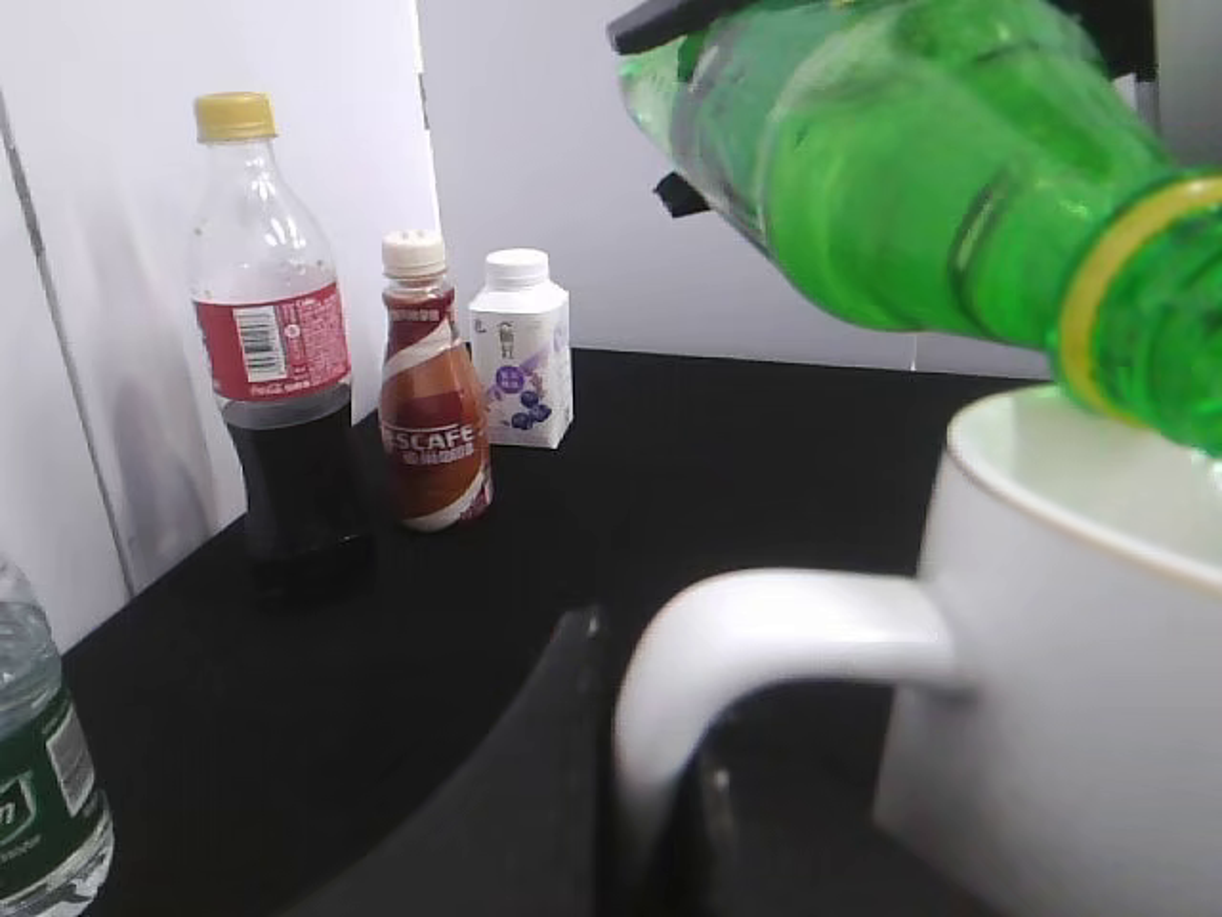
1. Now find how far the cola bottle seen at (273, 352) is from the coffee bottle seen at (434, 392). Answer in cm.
I'd say 10.8 cm.
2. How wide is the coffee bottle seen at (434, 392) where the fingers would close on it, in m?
0.052 m, roughly.
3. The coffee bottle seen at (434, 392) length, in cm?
Best guess, 16.6 cm.
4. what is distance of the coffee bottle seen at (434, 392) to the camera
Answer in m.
That's 0.517 m.
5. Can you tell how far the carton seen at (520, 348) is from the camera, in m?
About 0.626 m from the camera.
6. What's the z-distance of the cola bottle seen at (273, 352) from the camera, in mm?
The depth is 425 mm.
